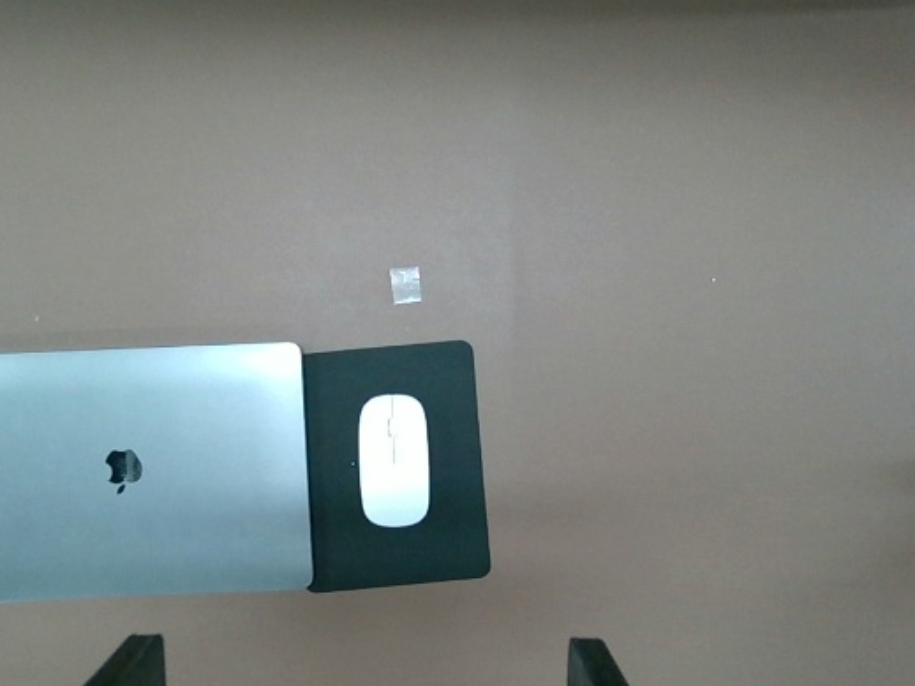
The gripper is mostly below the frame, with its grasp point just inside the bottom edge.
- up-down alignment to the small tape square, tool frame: Up 5 inches.
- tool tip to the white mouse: 17 inches.
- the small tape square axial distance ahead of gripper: 17 inches.
